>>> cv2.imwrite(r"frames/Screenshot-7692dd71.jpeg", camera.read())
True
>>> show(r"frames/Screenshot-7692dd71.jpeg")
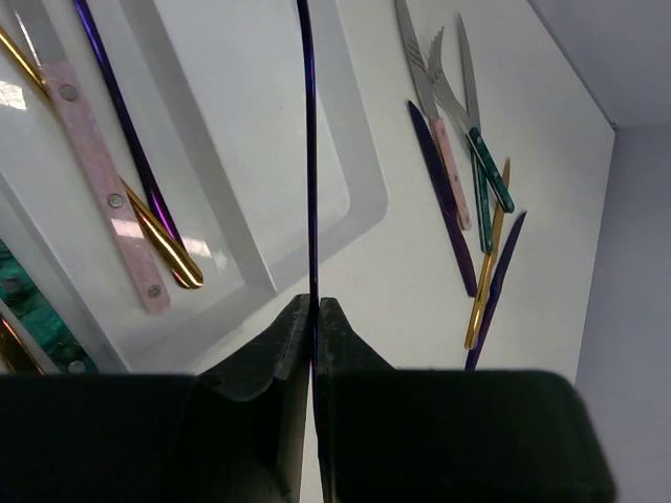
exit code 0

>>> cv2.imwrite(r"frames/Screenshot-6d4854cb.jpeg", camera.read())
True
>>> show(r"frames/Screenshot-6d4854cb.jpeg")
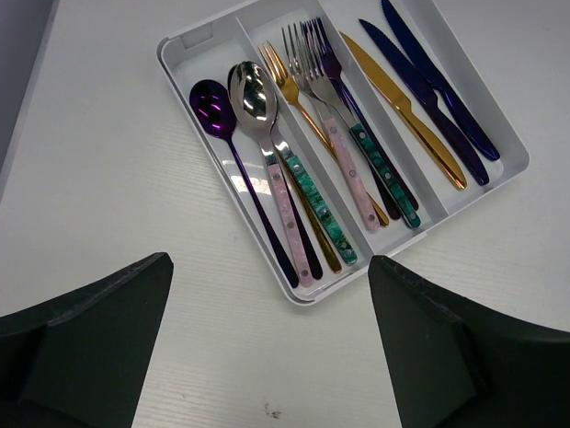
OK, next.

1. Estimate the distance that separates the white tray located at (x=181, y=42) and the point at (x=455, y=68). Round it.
~27 cm
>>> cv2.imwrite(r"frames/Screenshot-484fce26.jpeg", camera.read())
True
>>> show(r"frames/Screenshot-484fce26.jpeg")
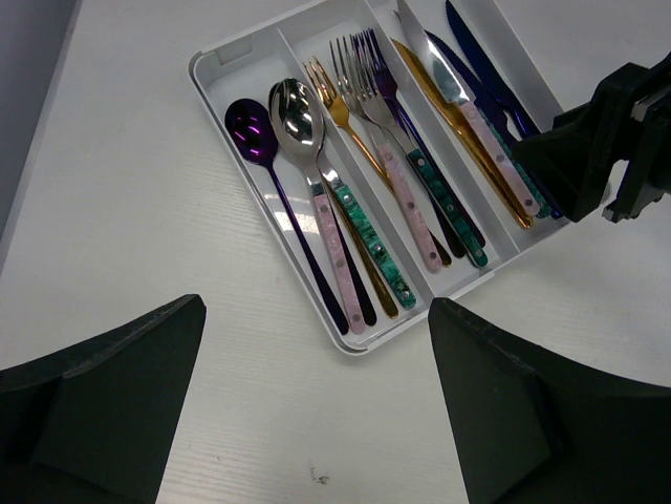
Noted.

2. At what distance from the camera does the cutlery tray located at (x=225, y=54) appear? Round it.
~33 cm
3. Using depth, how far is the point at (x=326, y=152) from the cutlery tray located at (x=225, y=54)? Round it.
~11 cm
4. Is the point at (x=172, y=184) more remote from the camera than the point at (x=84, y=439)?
yes
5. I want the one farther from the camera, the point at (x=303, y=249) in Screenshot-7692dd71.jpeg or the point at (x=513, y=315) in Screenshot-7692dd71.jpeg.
the point at (x=513, y=315) in Screenshot-7692dd71.jpeg
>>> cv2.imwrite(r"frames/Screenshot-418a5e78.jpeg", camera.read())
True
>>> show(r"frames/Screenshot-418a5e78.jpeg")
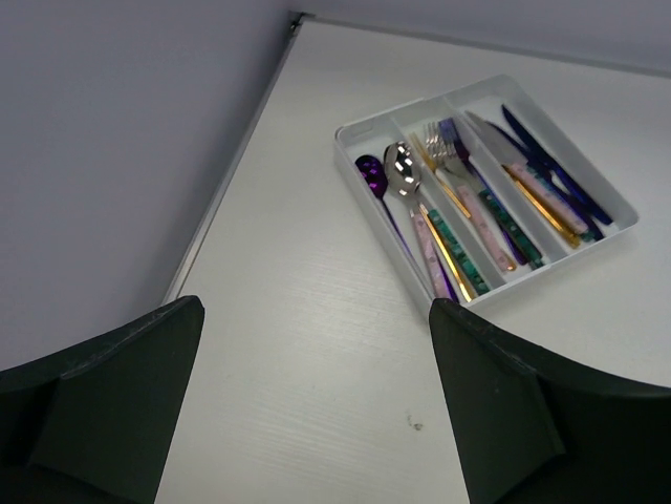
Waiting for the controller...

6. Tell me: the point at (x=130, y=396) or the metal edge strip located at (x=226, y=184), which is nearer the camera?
the point at (x=130, y=396)
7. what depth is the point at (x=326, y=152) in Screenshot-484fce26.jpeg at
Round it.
~35 cm
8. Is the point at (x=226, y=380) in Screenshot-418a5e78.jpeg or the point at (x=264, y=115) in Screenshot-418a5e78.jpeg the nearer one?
the point at (x=226, y=380) in Screenshot-418a5e78.jpeg
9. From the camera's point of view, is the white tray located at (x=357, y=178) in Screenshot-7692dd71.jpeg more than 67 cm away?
no
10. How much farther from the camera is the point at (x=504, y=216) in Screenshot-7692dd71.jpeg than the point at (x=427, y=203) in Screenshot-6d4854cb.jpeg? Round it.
12 cm
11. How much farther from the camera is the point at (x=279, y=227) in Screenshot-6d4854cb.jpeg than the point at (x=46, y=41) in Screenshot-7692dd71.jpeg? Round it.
17 cm
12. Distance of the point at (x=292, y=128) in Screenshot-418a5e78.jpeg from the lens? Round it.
~56 cm
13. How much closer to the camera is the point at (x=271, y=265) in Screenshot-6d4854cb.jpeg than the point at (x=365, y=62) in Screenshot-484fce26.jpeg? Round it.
5 cm
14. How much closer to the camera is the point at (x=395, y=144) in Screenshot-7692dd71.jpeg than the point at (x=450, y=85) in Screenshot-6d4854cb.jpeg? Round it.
5 cm
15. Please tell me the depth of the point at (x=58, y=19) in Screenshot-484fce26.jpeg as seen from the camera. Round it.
~36 cm
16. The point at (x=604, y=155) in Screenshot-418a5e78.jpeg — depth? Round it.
~52 cm
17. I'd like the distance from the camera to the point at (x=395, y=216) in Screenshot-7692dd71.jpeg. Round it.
~34 cm
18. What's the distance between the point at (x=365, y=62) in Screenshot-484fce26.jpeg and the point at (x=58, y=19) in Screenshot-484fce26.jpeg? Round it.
~27 cm
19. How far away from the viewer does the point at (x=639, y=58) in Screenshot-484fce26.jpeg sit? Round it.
~40 cm
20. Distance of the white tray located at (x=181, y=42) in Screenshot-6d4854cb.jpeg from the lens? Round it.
~33 cm
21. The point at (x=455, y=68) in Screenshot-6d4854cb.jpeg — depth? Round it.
~37 cm
